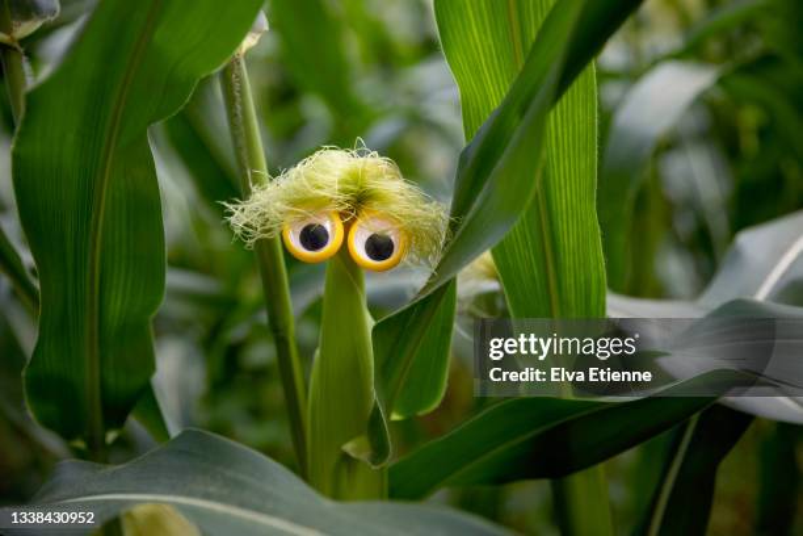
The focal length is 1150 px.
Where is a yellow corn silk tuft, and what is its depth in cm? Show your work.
Position in the image: (344, 197)
Opposite edges: (226, 205), (444, 208)
Apparent span = sqrt((444 - 226)**2 + (208 - 205)**2) = 218 px
Real span ~ 8.3 cm
Distance from the camera = focal length * real span / apparent span = 1150 * 8.3 / 218 = 43.8 cm
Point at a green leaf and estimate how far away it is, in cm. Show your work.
Position in the image: (542, 438)
Opposite edges: (390, 477), (739, 377)
Apparent span = sqrt((739 - 390)**2 + (477 - 377)**2) = 363 px
Real span ~ 15.0 cm
Distance from the camera = focal length * real span / apparent span = 1150 * 15.0 / 363 = 47.5 cm
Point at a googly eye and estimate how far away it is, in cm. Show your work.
Position in the image: (314, 237)
Opposite edges: (285, 245), (341, 229)
Apparent span = sqrt((341 - 285)**2 + (245 - 229)**2) = 58 px
Real span ~ 2.2 cm
Distance from the camera = focal length * real span / apparent span = 1150 * 2.2 / 58 = 43.6 cm
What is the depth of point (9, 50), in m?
0.450
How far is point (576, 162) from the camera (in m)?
0.458
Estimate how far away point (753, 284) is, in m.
0.566
